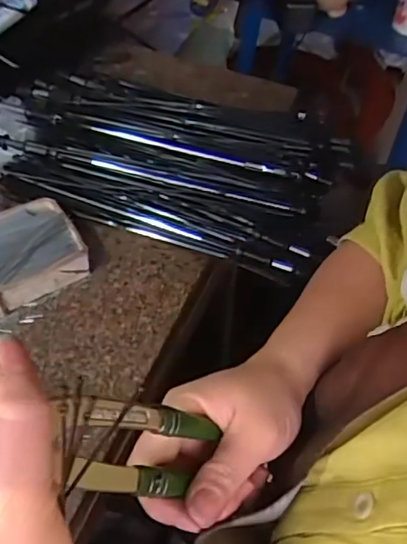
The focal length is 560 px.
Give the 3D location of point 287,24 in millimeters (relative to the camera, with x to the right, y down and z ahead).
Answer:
(137, -405, 926)

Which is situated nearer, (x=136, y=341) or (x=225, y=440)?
(x=225, y=440)

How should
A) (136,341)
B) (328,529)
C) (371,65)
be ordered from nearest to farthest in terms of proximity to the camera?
(328,529) → (136,341) → (371,65)

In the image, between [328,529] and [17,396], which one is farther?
[328,529]

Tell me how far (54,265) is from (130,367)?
115 millimetres

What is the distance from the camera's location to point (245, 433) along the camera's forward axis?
0.880ft

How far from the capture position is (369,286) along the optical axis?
1.214 feet

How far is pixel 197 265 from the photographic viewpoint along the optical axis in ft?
1.79

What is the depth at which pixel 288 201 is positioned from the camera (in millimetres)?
545

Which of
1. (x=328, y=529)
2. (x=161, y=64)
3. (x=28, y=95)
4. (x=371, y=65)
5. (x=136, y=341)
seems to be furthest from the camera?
(x=371, y=65)

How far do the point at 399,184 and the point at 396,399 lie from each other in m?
0.21

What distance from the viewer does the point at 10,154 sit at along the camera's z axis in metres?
0.58

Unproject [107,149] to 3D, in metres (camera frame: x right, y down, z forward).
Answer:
(-0.099, -0.125, 0.575)

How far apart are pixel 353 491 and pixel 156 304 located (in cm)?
29.4

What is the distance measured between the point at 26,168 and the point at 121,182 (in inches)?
4.05

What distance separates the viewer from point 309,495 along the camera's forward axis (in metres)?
0.28

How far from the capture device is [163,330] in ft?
1.63

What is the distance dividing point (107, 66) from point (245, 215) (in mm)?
339

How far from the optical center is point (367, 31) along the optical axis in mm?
1081

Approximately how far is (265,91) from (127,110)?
227 mm

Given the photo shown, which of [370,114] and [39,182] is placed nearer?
[39,182]

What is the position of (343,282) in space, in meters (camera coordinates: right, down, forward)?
(0.095, 0.008, 0.377)

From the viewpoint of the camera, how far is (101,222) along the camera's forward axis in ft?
1.86
